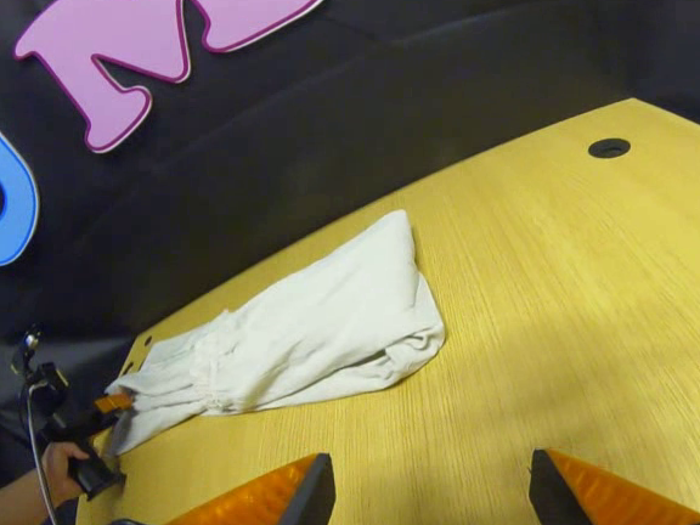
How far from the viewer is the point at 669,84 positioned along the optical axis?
1.264 feet

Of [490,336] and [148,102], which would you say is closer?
[490,336]

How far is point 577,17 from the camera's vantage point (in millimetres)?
362

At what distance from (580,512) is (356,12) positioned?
521mm

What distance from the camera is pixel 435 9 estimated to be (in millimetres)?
372

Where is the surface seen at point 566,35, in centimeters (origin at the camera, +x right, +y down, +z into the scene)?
(26.9, -36.4, 38.5)

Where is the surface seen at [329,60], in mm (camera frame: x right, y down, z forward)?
(-37, -279, 417)

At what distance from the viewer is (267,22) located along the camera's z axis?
37.4 centimetres

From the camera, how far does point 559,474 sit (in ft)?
0.33

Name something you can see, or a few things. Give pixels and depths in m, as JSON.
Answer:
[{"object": "booth wall", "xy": [373, 89], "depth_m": 0.448}]

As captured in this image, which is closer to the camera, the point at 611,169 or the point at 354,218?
the point at 611,169

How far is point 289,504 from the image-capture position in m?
0.10

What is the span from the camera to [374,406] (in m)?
0.29

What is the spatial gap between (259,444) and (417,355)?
18.6 centimetres

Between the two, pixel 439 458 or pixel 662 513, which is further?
pixel 439 458

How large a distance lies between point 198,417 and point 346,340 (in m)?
0.25

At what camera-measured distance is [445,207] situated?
0.46 meters

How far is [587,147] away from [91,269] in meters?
0.80
